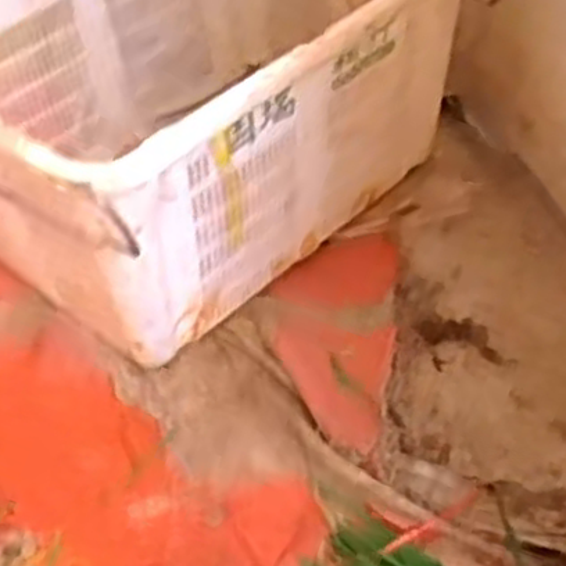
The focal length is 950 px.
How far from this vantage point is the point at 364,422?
1108mm

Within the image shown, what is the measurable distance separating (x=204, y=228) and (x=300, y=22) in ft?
1.885

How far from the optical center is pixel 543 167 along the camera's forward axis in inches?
53.15

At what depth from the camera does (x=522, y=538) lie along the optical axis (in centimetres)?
97.0

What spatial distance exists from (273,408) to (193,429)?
101 millimetres

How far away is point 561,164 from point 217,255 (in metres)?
0.503

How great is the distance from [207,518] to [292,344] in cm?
26.2

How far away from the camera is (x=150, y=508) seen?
1052 mm

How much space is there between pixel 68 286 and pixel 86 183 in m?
0.303

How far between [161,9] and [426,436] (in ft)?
2.446

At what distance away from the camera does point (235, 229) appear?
3.766 ft

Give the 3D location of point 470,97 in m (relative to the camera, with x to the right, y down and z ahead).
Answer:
(0.298, -0.286, 1.543)

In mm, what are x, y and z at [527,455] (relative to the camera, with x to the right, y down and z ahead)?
(291, 205, 1098)

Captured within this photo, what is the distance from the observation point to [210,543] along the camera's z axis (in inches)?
40.24

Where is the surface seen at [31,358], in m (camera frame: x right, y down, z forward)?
(-0.318, 0.098, 1.213)

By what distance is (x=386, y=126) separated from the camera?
1310 millimetres

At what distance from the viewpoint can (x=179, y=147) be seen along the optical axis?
0.981 m

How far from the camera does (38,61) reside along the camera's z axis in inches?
53.25
